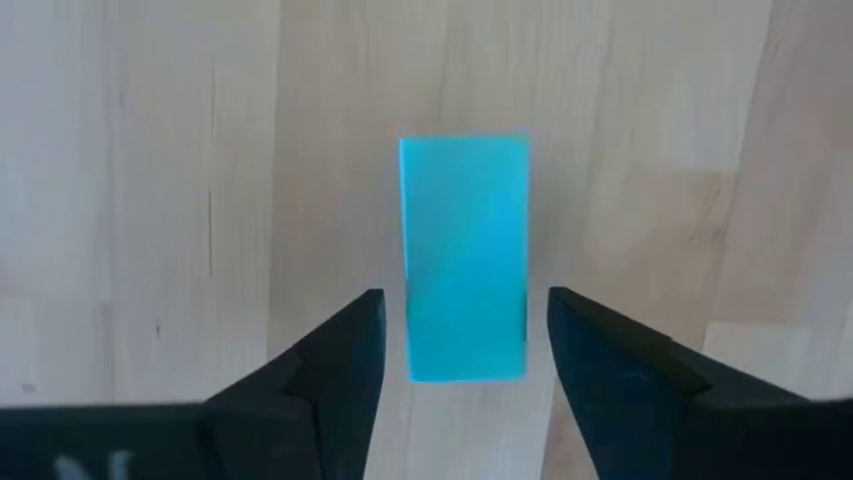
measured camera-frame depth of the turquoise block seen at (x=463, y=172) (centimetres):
9.4
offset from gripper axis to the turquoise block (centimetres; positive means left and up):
0.2, 3.7
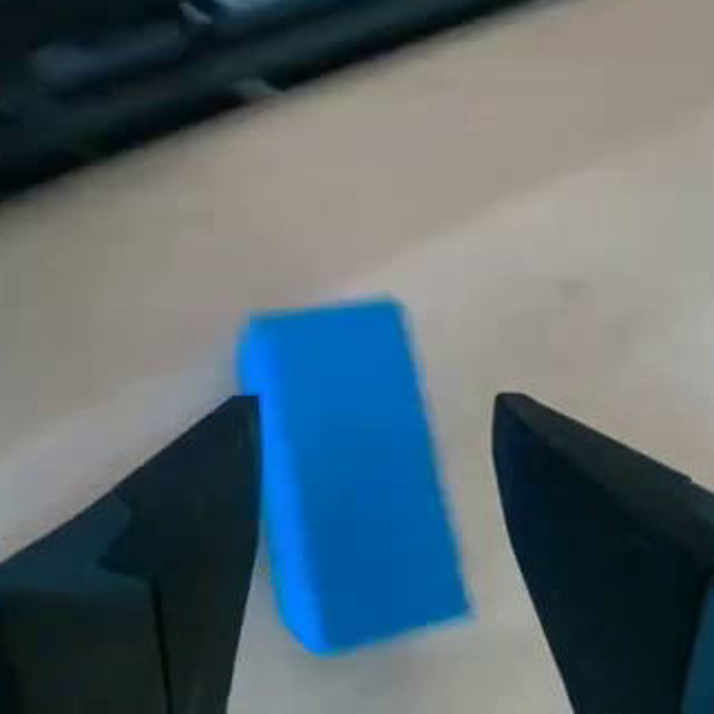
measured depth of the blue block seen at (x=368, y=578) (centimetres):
10.8
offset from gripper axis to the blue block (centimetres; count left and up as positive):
0.3, -2.0
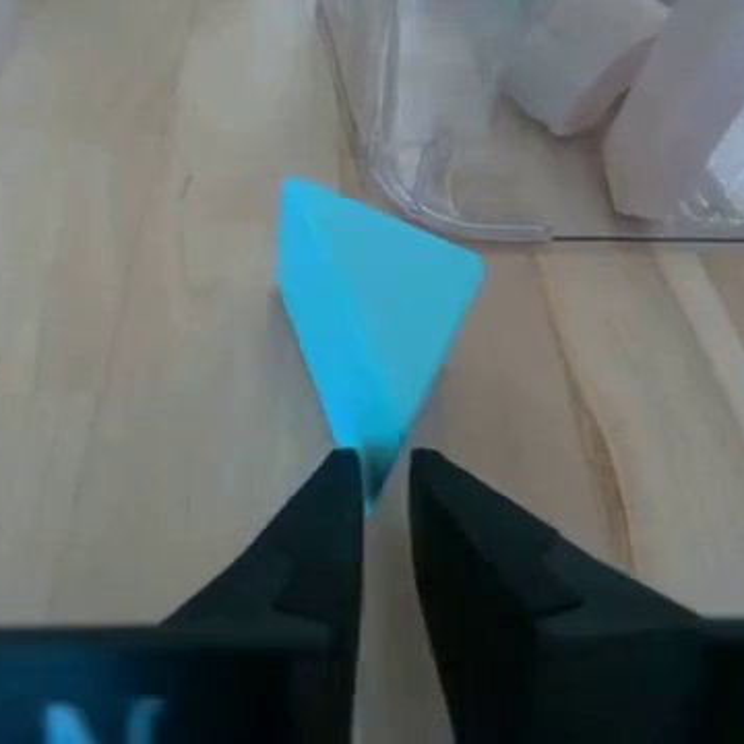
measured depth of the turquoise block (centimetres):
11.0
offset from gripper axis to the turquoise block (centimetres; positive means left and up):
0.3, 3.1
